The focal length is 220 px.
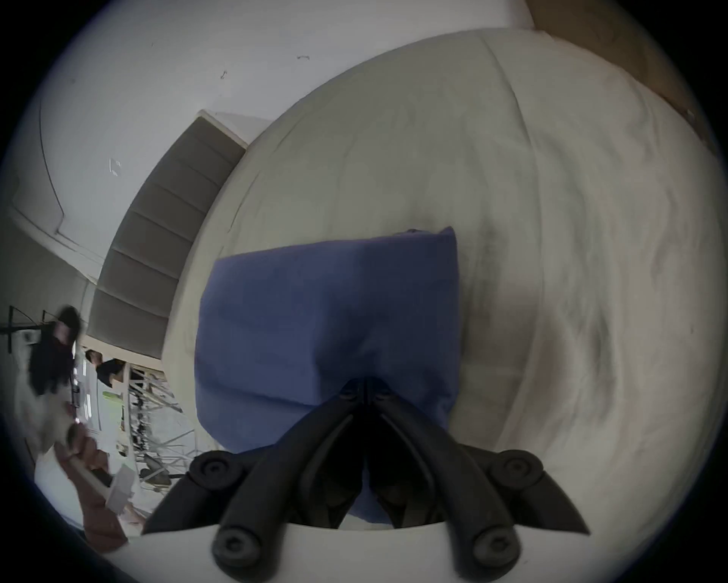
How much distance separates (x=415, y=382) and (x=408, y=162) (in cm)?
16.1

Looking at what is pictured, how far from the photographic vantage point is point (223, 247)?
35.1 centimetres

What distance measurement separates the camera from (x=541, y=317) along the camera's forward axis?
0.257 feet

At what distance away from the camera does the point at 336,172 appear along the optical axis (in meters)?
0.206

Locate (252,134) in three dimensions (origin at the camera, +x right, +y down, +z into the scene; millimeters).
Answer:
(-608, -855, 868)

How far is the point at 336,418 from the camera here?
7.2 centimetres

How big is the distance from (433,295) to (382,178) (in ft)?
0.372

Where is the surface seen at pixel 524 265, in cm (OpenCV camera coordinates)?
(8.2, -1.4, 8.9)

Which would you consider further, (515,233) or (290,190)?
(290,190)

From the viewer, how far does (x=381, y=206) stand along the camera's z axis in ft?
0.503

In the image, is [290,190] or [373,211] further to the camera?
[290,190]

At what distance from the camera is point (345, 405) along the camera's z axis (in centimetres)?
8.1

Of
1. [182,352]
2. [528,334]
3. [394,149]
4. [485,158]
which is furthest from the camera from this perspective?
[182,352]

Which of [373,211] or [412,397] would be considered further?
[373,211]

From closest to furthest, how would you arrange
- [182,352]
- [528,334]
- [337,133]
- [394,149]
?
[528,334]
[394,149]
[337,133]
[182,352]

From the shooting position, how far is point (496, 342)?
88 mm

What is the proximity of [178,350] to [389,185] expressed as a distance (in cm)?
57.9

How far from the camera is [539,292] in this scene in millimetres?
82

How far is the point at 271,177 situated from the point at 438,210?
330 mm

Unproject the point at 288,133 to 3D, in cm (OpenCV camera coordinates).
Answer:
(-18.6, -38.9, 41.7)

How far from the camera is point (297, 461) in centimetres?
4.8

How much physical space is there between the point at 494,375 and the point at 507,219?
84 mm
